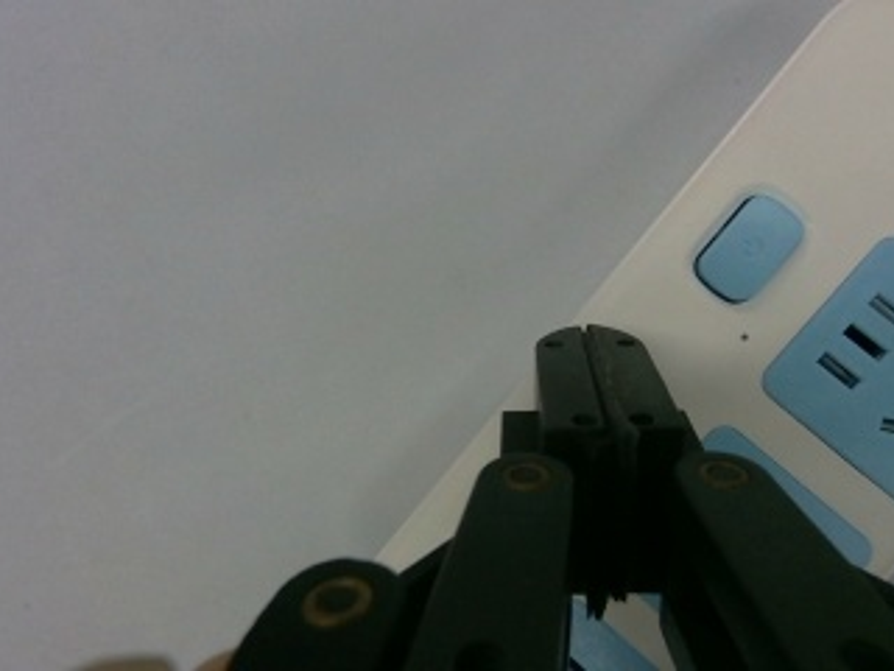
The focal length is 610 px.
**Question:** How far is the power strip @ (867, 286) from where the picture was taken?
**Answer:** Approx. 10.1 centimetres.

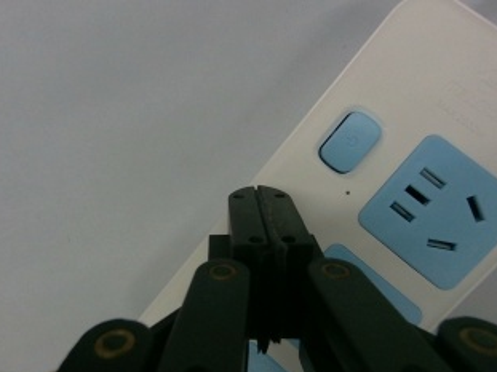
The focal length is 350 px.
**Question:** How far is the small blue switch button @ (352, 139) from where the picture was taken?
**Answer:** Approx. 10.2 centimetres.

